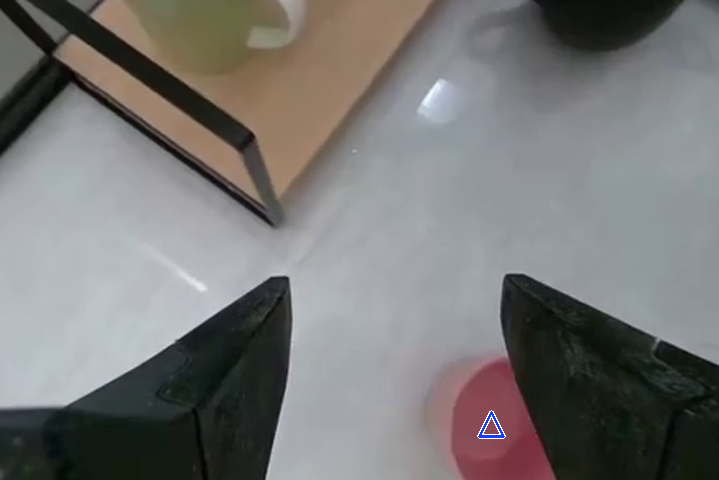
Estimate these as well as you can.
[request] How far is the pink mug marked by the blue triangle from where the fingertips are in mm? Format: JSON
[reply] {"value_mm": 299}
